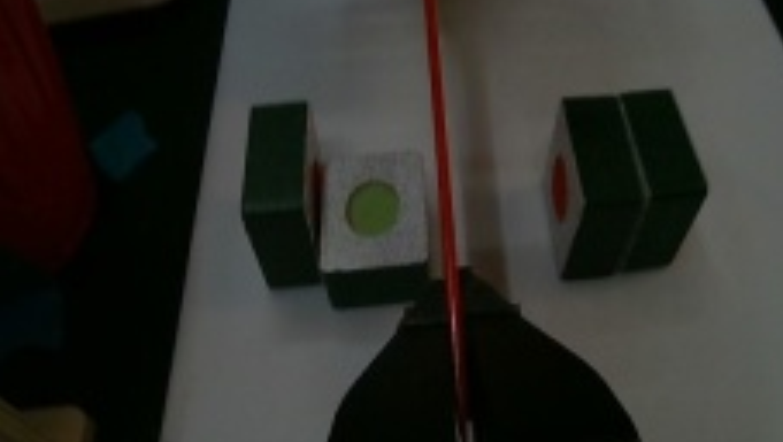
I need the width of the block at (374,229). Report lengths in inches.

~1.5 inches

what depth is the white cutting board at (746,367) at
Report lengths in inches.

~7.7 inches

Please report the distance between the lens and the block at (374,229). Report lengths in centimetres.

~19.2 centimetres

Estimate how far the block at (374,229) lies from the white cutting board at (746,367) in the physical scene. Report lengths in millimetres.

~143 millimetres

